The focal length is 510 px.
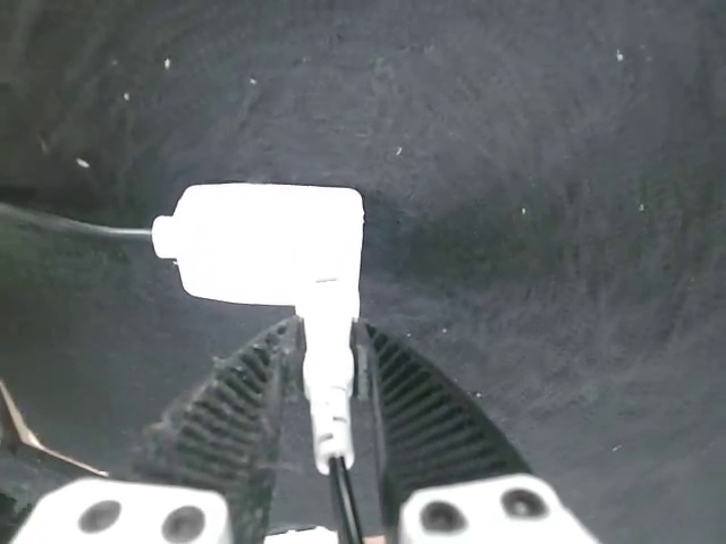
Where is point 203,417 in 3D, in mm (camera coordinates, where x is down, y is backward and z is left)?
(28, -94, 28)

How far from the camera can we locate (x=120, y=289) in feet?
0.552

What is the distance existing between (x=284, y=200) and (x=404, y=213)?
0.111ft

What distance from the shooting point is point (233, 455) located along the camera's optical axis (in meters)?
0.086

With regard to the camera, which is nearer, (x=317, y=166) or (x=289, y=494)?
(x=317, y=166)

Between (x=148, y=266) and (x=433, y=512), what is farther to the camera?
(x=148, y=266)

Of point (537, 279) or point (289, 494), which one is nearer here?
point (537, 279)

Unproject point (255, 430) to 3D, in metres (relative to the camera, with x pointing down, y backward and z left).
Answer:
(0.029, -0.092, 0.018)

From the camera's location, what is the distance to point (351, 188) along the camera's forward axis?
0.465 feet

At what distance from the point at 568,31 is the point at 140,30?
9.8cm

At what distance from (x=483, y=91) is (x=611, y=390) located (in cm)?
12.1

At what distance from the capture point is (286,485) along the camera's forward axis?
8.98 inches

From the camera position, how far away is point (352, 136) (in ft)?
0.437

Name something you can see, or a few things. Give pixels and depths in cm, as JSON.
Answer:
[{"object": "white outlet socket", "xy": [267, 245], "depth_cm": 13.9}, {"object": "white two-prong plug", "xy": [330, 373], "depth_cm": 12.0}]

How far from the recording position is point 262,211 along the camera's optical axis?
13.8 centimetres

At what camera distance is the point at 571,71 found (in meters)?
0.121

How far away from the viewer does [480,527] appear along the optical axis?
0.072 m

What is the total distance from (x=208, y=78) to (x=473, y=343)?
11.5 centimetres
